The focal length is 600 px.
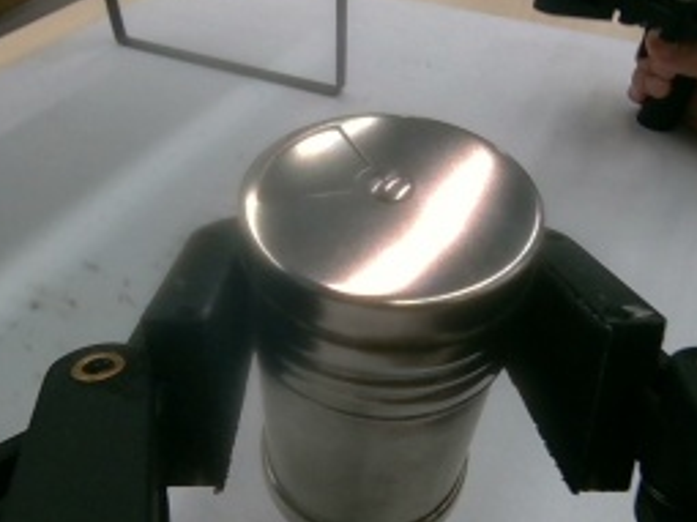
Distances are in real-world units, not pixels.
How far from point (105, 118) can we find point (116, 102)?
2.2 cm

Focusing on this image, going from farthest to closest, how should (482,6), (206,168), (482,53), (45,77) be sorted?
(482,6)
(482,53)
(45,77)
(206,168)

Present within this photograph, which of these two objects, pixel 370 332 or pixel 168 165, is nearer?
pixel 370 332

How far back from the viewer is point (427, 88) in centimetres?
41.8

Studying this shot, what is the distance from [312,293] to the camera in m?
0.065

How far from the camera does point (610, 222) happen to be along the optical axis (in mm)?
320

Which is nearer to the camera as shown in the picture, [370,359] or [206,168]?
[370,359]

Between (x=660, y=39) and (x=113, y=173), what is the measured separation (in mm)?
310

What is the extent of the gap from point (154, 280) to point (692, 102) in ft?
1.095

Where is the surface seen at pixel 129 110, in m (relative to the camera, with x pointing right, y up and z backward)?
(-0.148, 0.102, -0.392)

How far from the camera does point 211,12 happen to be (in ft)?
1.685

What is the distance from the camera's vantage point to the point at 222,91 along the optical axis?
0.412m

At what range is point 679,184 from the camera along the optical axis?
347 mm

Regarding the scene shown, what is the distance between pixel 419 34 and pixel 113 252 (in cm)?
31.7

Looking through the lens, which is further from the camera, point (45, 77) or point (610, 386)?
point (45, 77)

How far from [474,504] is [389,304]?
17.1 centimetres

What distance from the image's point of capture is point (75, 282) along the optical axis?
0.278 meters

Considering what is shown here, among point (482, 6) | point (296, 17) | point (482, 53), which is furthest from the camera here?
point (482, 6)

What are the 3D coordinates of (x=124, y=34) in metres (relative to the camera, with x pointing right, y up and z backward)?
(-0.180, 0.182, -0.461)

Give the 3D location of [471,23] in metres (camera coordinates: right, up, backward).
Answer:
(0.103, 0.201, -0.501)

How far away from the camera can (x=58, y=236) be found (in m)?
0.302

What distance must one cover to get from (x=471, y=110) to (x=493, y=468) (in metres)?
0.253

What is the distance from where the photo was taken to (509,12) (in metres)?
0.544
